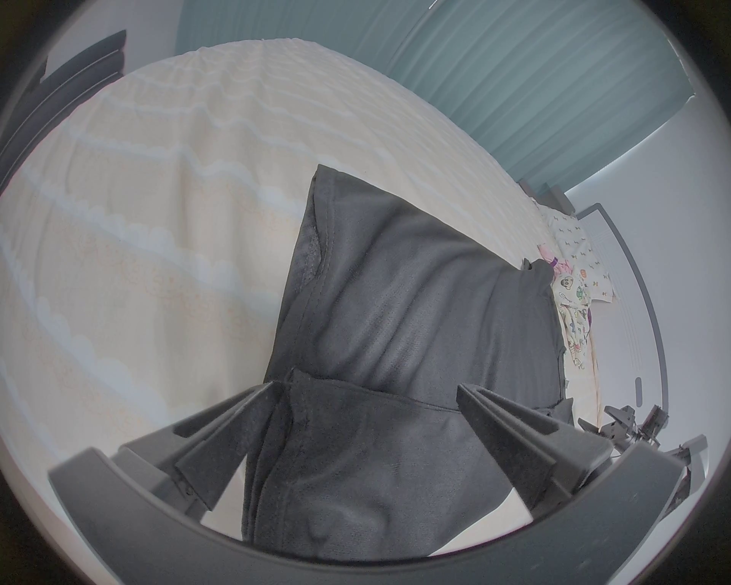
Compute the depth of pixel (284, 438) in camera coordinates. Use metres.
0.083 metres.
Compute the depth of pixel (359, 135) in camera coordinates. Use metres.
0.226 metres.
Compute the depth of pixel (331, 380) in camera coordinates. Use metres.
0.104 metres.
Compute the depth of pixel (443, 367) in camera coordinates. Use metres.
0.148 metres.
